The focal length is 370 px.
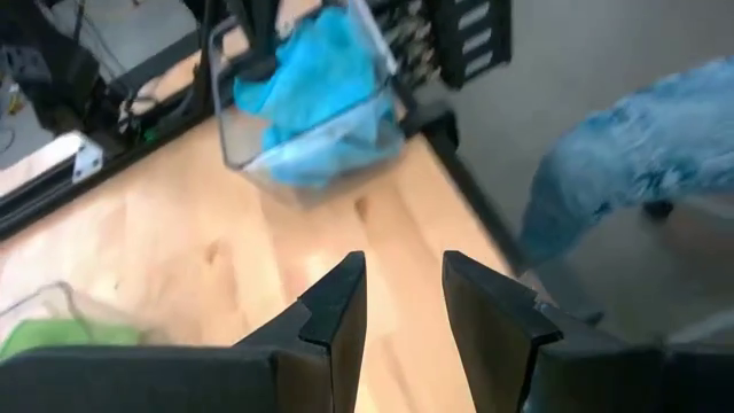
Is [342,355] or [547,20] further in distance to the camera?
[547,20]

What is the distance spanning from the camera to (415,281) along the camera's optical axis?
1.026 feet

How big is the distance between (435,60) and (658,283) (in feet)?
2.611

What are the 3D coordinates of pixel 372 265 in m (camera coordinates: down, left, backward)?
(0.049, -0.002, -0.333)

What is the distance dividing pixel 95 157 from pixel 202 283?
0.308 metres

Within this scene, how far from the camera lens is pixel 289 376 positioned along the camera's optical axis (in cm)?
4.2

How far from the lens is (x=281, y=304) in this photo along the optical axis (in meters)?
0.345

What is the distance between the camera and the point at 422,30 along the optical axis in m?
0.523

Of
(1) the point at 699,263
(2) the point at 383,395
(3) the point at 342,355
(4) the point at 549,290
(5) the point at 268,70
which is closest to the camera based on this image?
(3) the point at 342,355

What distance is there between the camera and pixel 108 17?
3.071 meters

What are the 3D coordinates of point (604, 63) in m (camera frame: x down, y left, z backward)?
(-0.494, -0.791, -1.242)

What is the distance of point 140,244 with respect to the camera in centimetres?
45.0

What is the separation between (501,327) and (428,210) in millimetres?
274

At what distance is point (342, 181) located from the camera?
14.75 inches

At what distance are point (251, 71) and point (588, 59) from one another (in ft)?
4.352

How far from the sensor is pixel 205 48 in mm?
451

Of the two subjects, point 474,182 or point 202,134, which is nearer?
point 474,182

